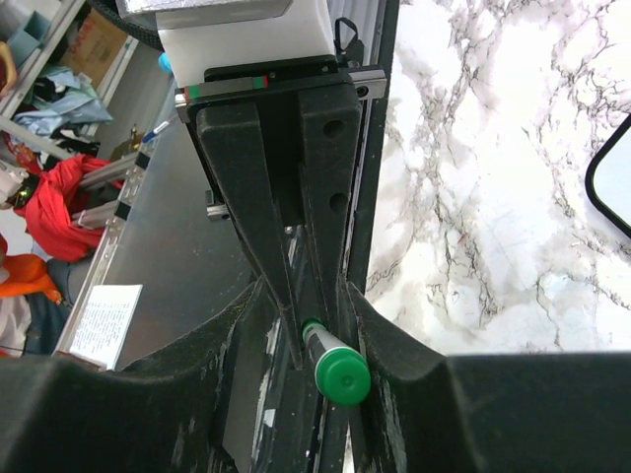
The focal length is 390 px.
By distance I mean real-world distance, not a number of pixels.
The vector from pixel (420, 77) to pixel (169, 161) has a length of 20 inches.
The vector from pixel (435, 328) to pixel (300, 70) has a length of 10 inches.
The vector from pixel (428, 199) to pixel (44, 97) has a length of 83 inches.
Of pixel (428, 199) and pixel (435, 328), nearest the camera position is pixel (435, 328).
